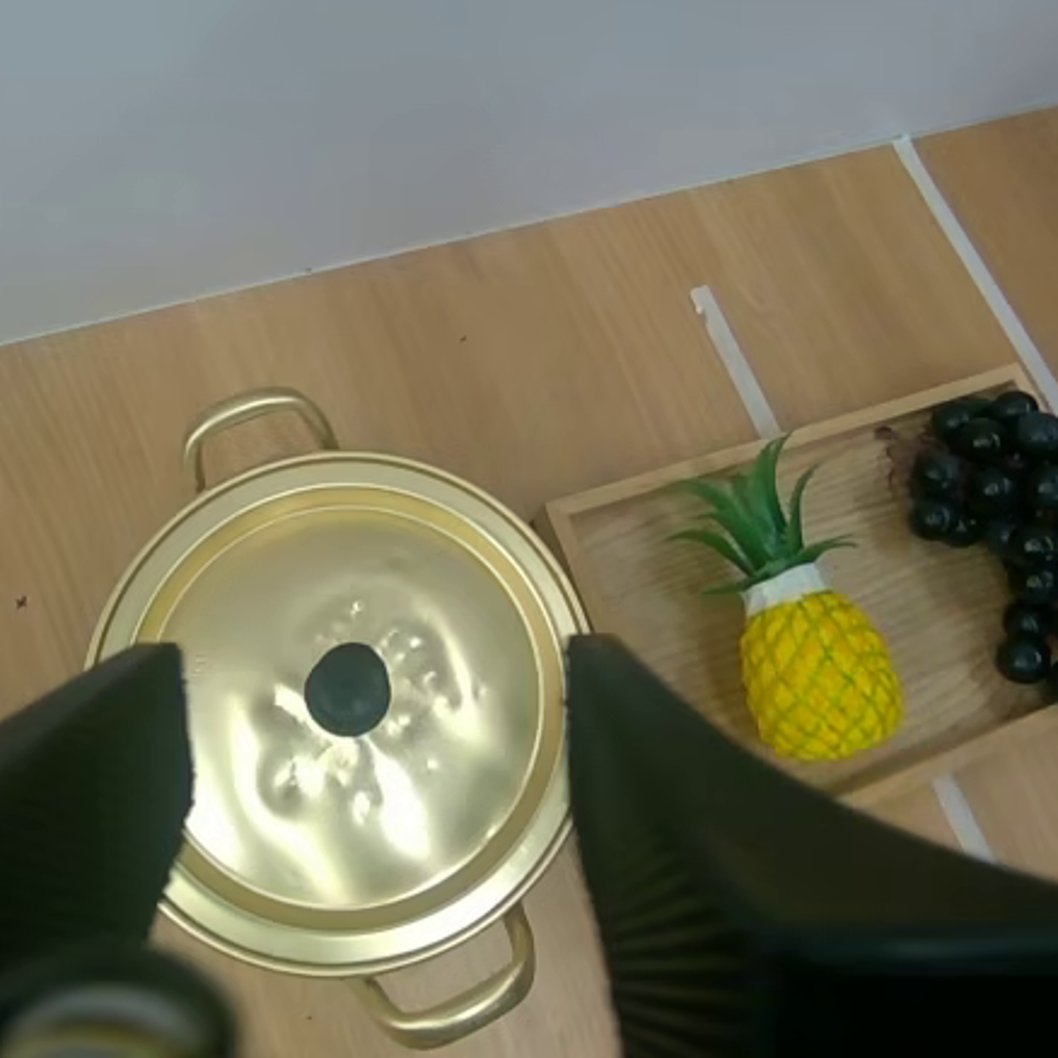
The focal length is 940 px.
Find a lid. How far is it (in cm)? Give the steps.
Pixel: (421, 600)
Edges: (275, 972), (393, 456)
Span in the image = √((393 − 275)² + (972 − 456)²) = 529 px
Real span ≈ 17.1 cm
Depth = focal length × real span / span in the image = 940 × 17.1 / 529 = 30.4 cm
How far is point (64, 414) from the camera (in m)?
0.41
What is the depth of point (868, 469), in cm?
45.0
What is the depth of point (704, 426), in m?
0.46
